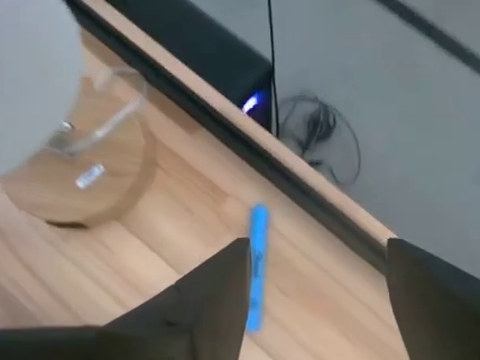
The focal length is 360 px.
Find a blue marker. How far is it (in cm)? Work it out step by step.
Position in the image: (259, 213)
Edge pixels: (252, 331), (260, 205)
Size in the image = sqrt((260 - 252)**2 + (331 - 205)**2) = 126 px
Actual size ~ 12.2 cm
Distance = focal length * actual size / size in the image = 360 * 12.2 / 126 = 34.9 cm
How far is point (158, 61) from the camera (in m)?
0.402
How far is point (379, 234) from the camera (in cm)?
36.9
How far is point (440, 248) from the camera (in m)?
1.242
